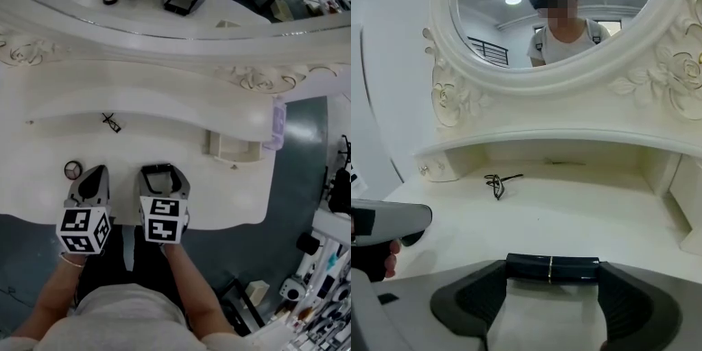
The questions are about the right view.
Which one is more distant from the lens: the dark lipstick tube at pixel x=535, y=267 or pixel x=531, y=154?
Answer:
Pixel x=531, y=154, I'd say.
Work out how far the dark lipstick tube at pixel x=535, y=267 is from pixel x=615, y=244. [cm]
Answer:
Best guess: 8.7 centimeters.
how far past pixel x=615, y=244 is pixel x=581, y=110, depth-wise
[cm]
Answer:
I'd say 12.1 centimeters.
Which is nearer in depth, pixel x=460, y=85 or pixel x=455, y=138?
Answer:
Should be pixel x=455, y=138.
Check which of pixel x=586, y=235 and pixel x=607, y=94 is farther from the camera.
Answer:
Pixel x=607, y=94 is deeper.
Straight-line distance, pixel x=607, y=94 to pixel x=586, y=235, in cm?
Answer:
Just about 22.6 centimeters.
